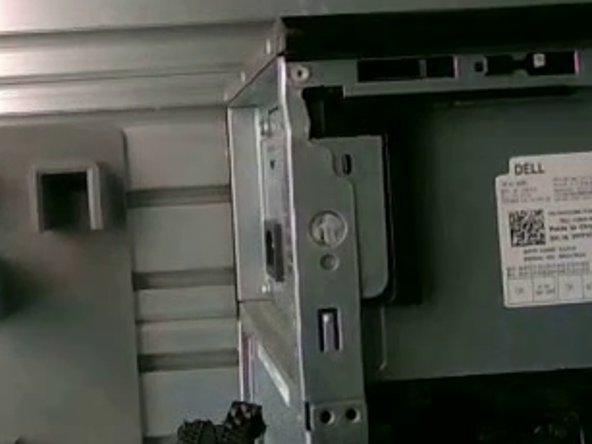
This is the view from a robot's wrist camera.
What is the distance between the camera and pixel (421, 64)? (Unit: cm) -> Roughly 21.3 cm
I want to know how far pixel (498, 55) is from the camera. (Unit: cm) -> Roughly 21.6 cm
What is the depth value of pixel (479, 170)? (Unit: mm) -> Roughly 227 mm
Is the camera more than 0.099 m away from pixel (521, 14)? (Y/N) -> Y
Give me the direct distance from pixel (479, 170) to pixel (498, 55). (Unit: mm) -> Roughly 33 mm
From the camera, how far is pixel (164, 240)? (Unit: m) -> Roughly 0.368 m
